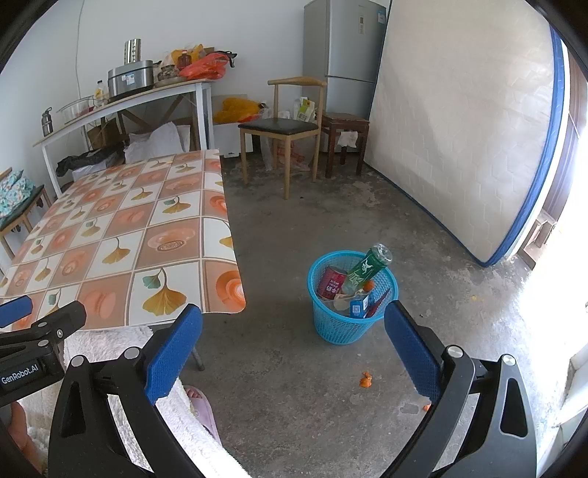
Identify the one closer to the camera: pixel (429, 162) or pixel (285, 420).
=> Pixel (285, 420) is the nearer one.
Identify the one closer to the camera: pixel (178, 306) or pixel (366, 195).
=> Pixel (178, 306) is the nearer one.
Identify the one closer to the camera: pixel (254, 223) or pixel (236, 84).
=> Pixel (254, 223) is the nearer one.
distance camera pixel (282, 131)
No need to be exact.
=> Looks like 113 cm.
